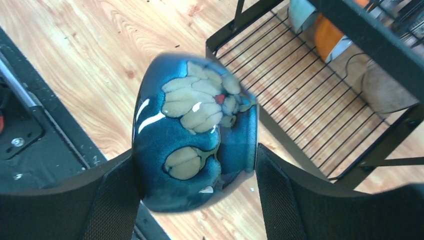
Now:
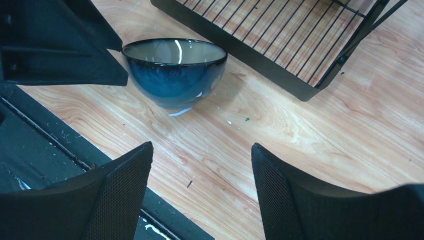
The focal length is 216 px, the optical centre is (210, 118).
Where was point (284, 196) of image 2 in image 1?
on the gripper
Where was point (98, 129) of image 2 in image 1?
hidden
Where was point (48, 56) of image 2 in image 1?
moved
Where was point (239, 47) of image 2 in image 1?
[280, 131]
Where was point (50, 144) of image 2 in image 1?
[83, 169]
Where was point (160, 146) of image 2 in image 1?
hidden
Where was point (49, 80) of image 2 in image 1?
moved
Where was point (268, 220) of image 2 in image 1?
on the gripper
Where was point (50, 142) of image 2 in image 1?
[82, 167]
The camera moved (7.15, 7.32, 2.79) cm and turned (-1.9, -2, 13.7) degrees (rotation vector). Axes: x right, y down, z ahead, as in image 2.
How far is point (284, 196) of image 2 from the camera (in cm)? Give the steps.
In image 1: it moves with the camera, so can't triangulate
Estimated depth ~ 8.2 cm
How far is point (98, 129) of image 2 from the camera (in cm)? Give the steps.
In image 1: hidden, so can't triangulate
Estimated depth ~ 31.3 cm
